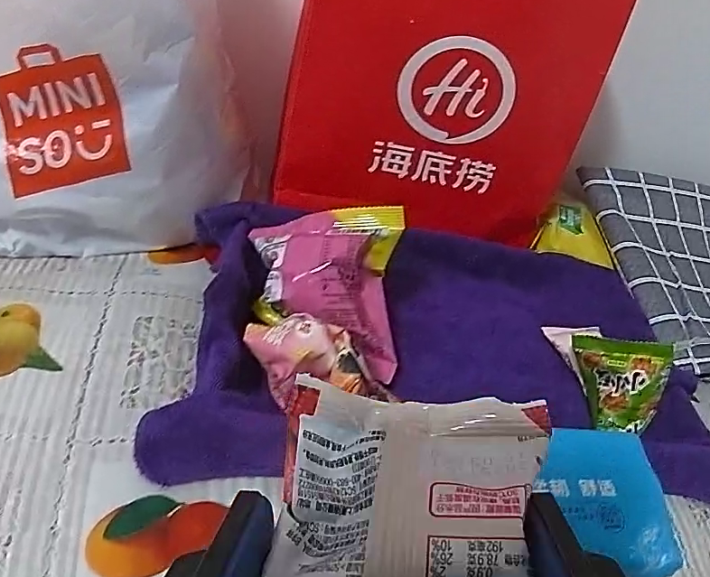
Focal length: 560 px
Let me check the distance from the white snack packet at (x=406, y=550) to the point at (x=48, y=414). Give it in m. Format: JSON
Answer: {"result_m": 0.259}
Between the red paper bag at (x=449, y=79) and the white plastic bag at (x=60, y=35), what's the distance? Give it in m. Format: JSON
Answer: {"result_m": 0.255}
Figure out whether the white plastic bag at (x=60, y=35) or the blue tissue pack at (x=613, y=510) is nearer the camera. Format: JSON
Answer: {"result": "blue tissue pack"}
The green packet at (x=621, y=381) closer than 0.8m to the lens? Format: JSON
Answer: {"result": true}
